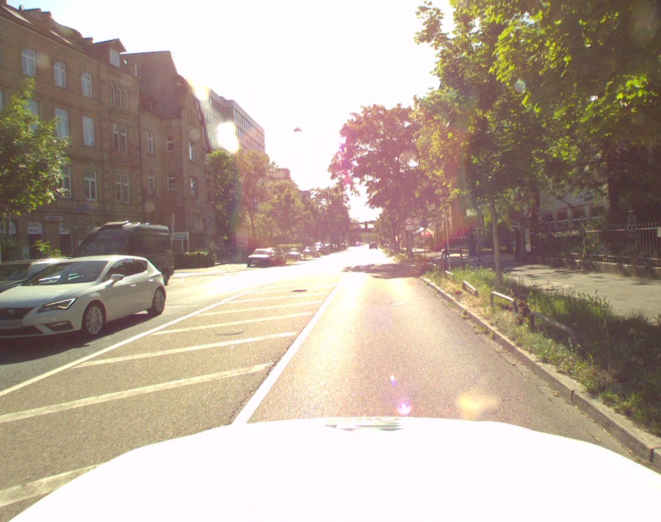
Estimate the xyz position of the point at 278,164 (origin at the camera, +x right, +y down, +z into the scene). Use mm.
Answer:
(-7118, -13294, 66261)

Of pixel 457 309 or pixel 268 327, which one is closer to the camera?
pixel 268 327

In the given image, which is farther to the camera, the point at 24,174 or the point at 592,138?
the point at 24,174

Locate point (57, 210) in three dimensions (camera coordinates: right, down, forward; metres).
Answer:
(-18.11, -3.40, 32.66)

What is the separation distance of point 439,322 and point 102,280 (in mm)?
6288

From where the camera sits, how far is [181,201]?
44.4 m

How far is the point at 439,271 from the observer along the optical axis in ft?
57.2

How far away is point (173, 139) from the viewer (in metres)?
44.4

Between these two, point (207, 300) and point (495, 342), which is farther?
point (207, 300)

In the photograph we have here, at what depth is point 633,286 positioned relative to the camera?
33.5 feet

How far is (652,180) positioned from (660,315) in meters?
14.9

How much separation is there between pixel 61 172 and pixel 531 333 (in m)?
17.4

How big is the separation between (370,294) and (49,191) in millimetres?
12114

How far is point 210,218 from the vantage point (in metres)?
51.8

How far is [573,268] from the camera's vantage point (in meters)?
15.4

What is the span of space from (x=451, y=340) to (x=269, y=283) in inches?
450

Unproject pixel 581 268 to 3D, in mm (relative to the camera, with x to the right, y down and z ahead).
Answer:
(8243, 237, 15102)

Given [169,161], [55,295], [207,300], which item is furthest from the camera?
[169,161]

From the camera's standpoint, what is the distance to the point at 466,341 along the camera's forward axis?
23.0ft

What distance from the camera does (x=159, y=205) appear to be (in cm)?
4320

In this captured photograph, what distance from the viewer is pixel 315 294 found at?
13.2 metres

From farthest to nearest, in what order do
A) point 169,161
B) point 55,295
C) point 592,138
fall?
point 169,161 > point 55,295 > point 592,138

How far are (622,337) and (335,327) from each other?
434 centimetres
